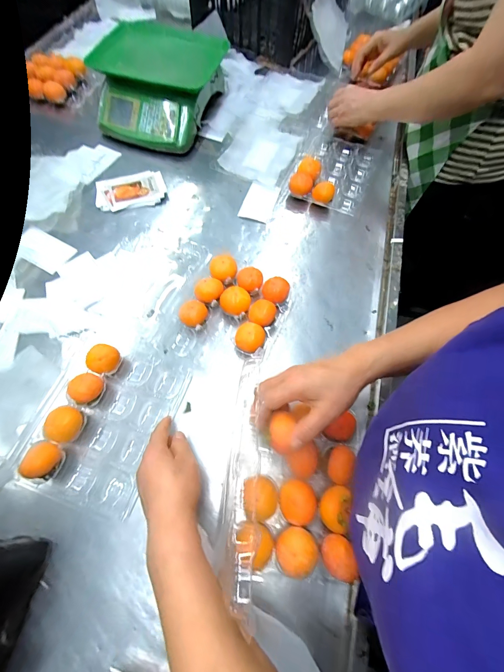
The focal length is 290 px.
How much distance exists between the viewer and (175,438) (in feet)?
1.251

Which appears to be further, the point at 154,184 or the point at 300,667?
the point at 154,184

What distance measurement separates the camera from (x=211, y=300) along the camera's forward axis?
0.509 metres

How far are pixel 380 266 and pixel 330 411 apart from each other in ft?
1.248

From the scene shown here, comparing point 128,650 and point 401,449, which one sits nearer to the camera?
point 401,449

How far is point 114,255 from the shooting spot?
0.578 meters

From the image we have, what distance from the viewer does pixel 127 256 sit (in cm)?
57.4

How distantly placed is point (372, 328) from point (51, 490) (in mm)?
549

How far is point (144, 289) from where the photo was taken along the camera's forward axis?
1.805 feet

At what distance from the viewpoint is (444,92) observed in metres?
0.533

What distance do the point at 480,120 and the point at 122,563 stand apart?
93.7 cm

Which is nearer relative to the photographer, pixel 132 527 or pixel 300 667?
pixel 300 667

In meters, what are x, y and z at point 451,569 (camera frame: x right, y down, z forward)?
(0.111, 0.130, 0.163)

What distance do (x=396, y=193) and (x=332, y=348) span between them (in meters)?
0.418

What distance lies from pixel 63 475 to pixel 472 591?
18.07 inches

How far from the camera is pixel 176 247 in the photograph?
1.916 feet

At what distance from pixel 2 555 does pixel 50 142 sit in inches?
32.69

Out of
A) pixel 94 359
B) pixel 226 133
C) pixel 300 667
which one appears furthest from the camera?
pixel 226 133

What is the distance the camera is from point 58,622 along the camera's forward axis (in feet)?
1.144

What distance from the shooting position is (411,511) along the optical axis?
0.647ft

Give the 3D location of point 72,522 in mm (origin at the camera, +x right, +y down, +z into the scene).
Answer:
(-238, 247, 387)

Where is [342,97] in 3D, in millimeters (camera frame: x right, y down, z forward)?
(201, -531, 653)

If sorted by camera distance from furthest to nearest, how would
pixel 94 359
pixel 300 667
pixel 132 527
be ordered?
1. pixel 94 359
2. pixel 132 527
3. pixel 300 667
